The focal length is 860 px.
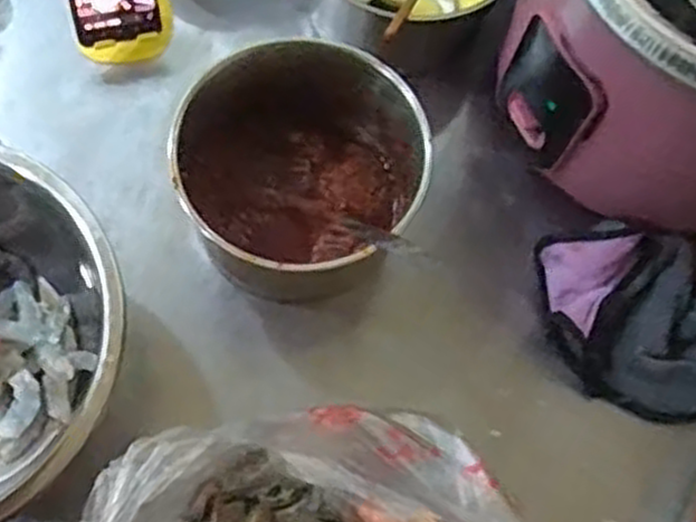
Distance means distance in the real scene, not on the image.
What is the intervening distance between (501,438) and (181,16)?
465 mm

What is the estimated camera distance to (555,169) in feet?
2.284

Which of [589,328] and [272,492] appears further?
[589,328]

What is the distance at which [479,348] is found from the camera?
2.343ft

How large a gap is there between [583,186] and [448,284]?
0.133m

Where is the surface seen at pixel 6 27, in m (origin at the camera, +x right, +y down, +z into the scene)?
(-0.317, -0.217, 0.768)

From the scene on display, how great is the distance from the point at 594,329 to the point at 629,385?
0.050 metres

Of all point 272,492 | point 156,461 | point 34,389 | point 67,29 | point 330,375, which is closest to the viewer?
point 156,461

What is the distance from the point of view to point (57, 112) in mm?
749

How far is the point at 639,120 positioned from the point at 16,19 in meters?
0.549

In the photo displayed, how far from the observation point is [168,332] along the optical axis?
0.681 m

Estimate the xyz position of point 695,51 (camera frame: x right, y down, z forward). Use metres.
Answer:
(0.207, -0.125, 0.539)

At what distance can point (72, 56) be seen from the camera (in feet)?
2.494

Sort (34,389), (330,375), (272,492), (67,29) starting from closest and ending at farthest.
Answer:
(272,492)
(34,389)
(330,375)
(67,29)

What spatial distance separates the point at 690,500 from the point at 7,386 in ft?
1.716

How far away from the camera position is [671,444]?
27.43 inches

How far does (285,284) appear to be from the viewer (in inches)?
28.04

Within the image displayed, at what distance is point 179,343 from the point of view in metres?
0.681

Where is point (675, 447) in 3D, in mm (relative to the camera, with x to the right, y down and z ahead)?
(252, 145, 695)

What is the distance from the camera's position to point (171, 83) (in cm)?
76.5

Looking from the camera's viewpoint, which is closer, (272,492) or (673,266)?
(272,492)

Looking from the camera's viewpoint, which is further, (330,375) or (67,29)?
(67,29)

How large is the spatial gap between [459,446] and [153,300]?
27.0cm
